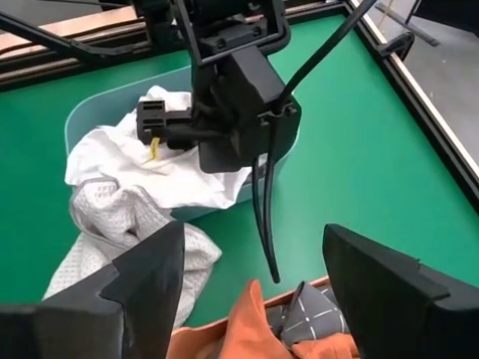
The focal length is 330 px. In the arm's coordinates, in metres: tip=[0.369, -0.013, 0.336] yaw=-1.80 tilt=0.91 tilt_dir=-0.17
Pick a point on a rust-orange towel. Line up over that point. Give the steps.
Rust-orange towel: pixel (236, 324)
Going straight down, the gripper lands at: (258, 327)
Offset right in the picture ~ -0.020 m
Offset up in the picture ~ 0.003 m
Picture right, in the arm's axes = (cos(yaw), sin(yaw)) = (cos(-1.80), sin(-1.80)) = (-0.227, -0.974)
Picture up, in the arm's axes = (-sin(yaw), cos(yaw)) = (0.974, -0.227)
Move = offset right * picture right + offset up * picture up = -0.020 * (-0.227, -0.974) + 0.003 * (0.974, -0.227) = (0.007, 0.019) m
Target = tip + move = (0.369, -0.013) + (0.007, 0.019) = (0.376, 0.006) m
Length of the move = sqrt(0.007**2 + 0.019**2) = 0.02025 m
Lined up before the move (within 0.02 m)? 0.02025 >= 0.02, so no
